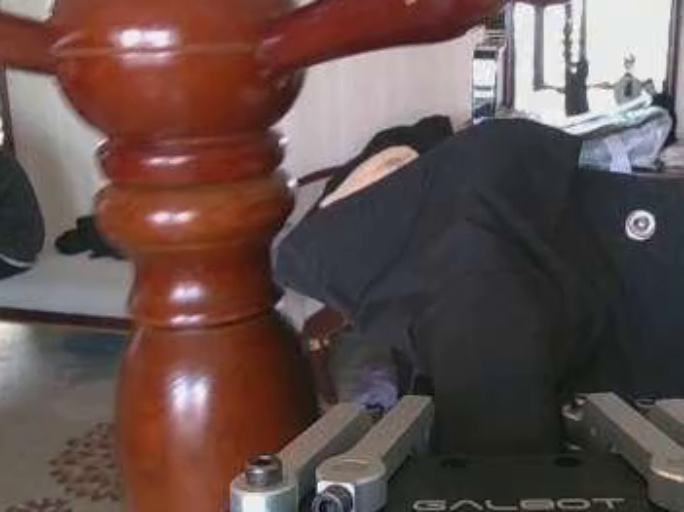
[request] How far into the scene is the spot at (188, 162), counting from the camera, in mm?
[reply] 276 mm
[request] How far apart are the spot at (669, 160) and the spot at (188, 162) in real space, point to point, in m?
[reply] 2.764 m
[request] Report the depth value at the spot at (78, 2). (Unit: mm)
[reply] 262 mm
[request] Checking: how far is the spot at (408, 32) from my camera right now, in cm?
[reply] 22.6 cm
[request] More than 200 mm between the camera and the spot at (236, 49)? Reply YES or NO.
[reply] YES
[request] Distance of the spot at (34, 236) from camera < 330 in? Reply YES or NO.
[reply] YES
